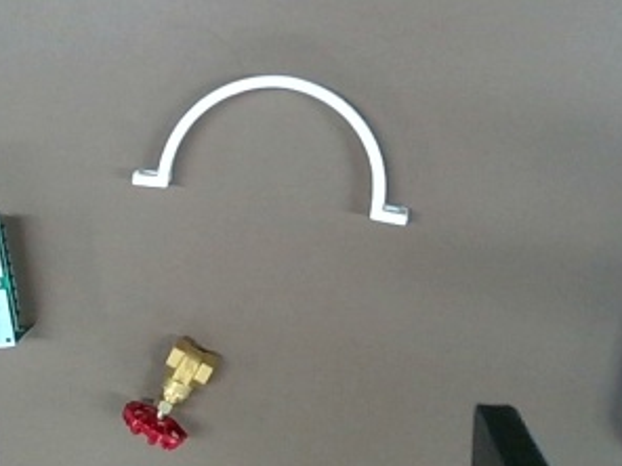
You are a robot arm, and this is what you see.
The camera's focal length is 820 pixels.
The spot at pixel (x=562, y=374) is at a depth of 63.7 cm.
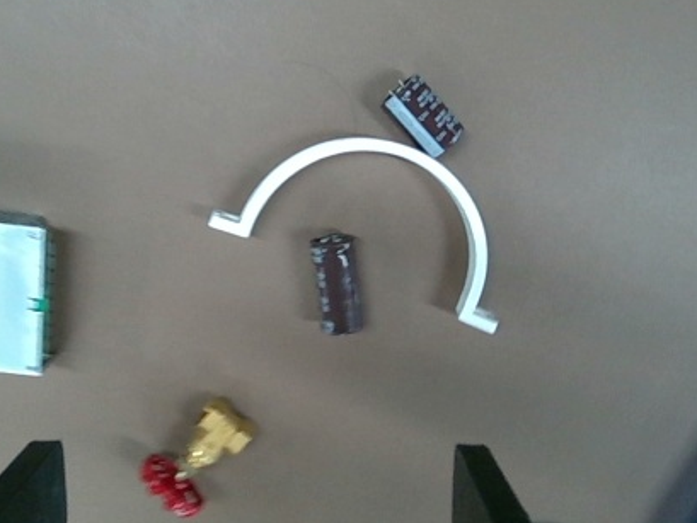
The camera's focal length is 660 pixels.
The spot at pixel (x=302, y=327) is at a depth of 45.7 cm.
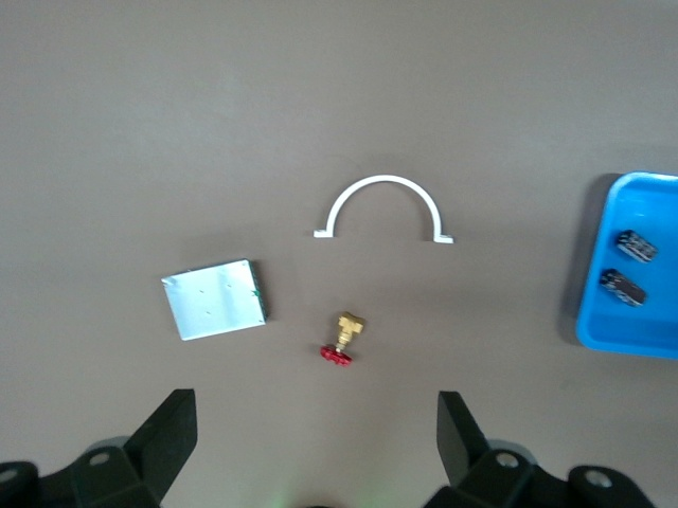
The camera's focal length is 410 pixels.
The spot at pixel (x=337, y=219) is at a depth of 60.7 cm.
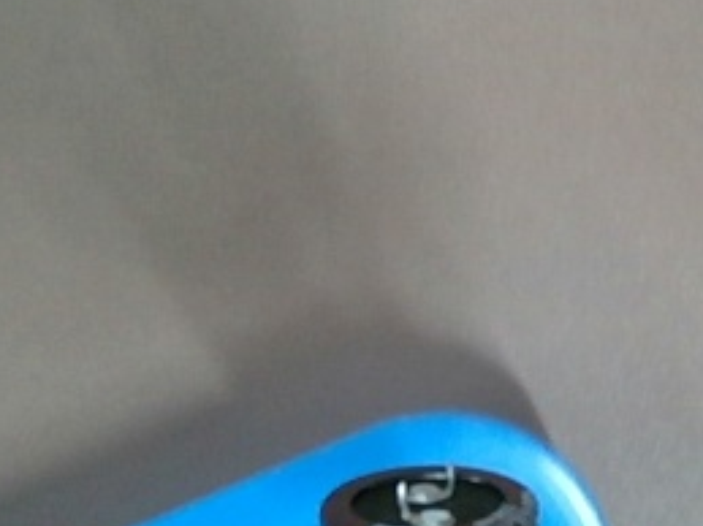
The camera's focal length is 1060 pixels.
The spot at pixel (x=283, y=204) is at a depth of 23.8 cm.
